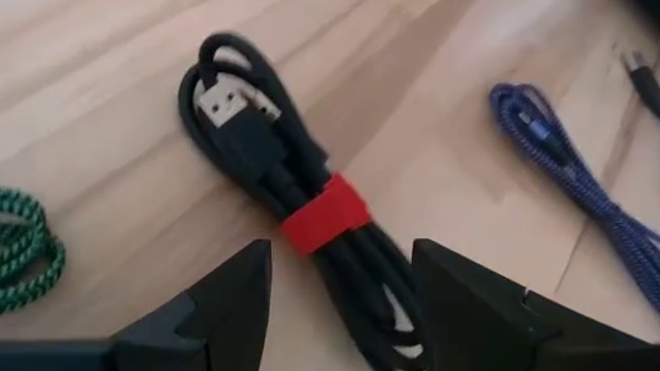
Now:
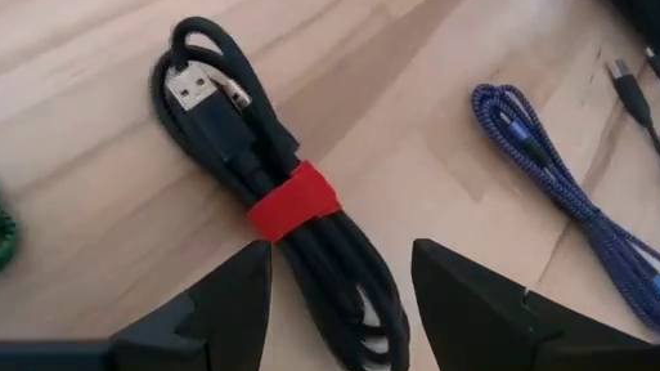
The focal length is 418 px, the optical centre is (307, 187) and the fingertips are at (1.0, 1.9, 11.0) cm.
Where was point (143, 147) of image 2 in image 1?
[175, 161]
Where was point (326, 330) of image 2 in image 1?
[357, 337]
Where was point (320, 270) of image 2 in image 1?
[354, 281]
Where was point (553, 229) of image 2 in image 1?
[573, 228]
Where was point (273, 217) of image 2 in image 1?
[306, 230]
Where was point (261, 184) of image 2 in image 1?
[294, 199]
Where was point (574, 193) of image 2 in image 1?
[593, 192]
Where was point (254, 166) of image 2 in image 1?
[287, 182]
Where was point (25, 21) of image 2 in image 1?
[54, 39]
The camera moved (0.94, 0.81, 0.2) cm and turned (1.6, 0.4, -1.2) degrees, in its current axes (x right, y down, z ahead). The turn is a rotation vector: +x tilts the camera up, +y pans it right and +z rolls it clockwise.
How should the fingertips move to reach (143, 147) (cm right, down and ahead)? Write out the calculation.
Same point in image 1: (175, 161)
Lens distortion: small
Without the rotation = (175, 161) rotated by (-1.6, -0.4, 1.2) degrees = (172, 170)
Disparity in x = 172 - 143 = 29 px
Pixels from centre = 172 - 307 = -135 px
Depth = (focal length * move right - pixels from centre * move ahead) / disparity = (418 * 0.94 - (-135) * 0.2) / 29 = (392.92 - (-27)) / 29 = 419.92 / 29 = 14.5 cm
Right of the camera = (x - centre x) * depth / focal length = (143 - 307) * 14.5 / 418 = -5.7 cm
Down from the camera = (y - centre y) * depth / focal length = (147 - 187) * 14.5 / 418 = -1.4 cm
From the fingertips = (right, down, depth) - fingertips = (-5.7, -1.4, 14.5) - (1.0, 1.9, 11.0) = (-6.7, -3.3, 3.5) cm
Would closing now pinch that exact spot? no
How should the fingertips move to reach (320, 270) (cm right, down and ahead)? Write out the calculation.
Same point in image 1: (354, 281)
Lens distortion: small
Without the rotation = (354, 281) rotated by (-1.6, -0.4, 1.2) degrees = (349, 294)
Disparity in x = 349 - 320 = 29 px
Pixels from centre = 349 - 307 = 42 px
Depth = (focal length * move right - pixels from centre * move ahead) / disparity = (418 * 0.94 - 42 * 0.2) / 29 = (392.92 - 8.4) / 29 = 384.52 / 29 = 13.3 cm
Right of the camera = (x - centre x) * depth / focal length = (320 - 307) * 13.3 / 418 = 0.4 cm
Down from the camera = (y - centre y) * depth / focal length = (270 - 187) * 13.3 / 418 = 2.6 cm
From the fingertips = (right, down, depth) - fingertips = (0.4, 2.6, 13.3) - (1.0, 1.9, 11.0) = (-0.6, 0.7, 2.3) cm
Would closing now pinch that exact spot? no
